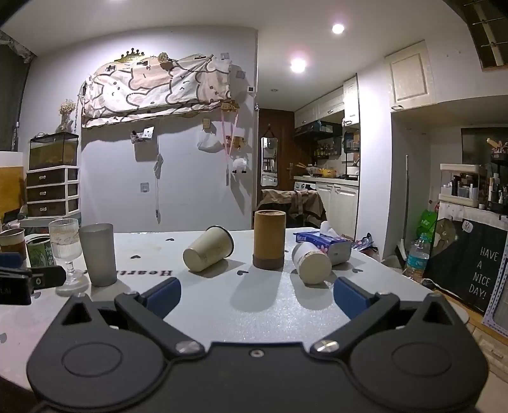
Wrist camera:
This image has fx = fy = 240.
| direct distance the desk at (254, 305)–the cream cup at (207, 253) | 0.160 metres. |
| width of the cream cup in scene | 0.067 metres. |
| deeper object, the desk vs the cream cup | The cream cup. |
